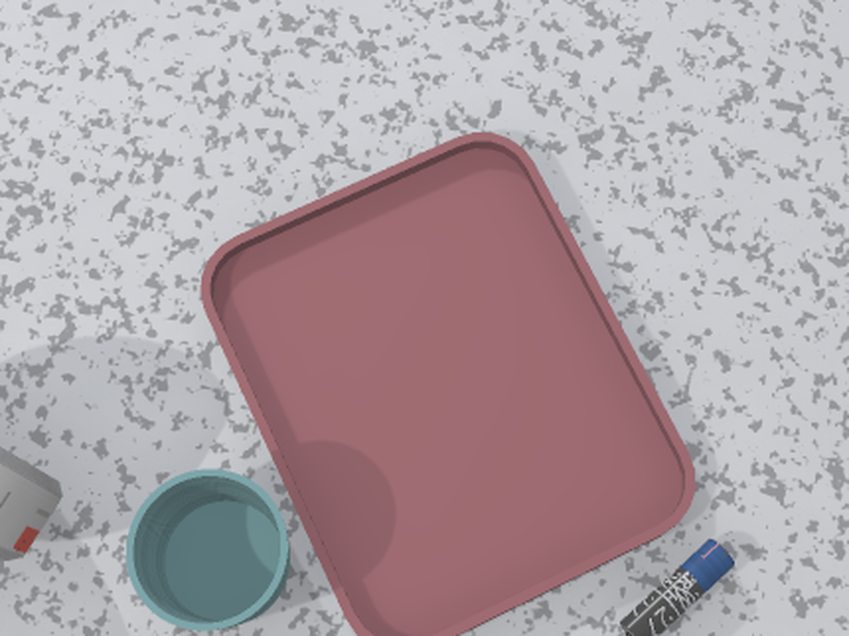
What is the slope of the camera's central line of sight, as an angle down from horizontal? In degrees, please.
73
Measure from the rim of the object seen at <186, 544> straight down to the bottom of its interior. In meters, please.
0.039
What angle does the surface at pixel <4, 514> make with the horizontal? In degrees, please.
62
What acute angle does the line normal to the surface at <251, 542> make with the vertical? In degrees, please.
0
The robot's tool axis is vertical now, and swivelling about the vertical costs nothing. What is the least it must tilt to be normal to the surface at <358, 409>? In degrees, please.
0
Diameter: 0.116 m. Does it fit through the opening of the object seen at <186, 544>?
No.
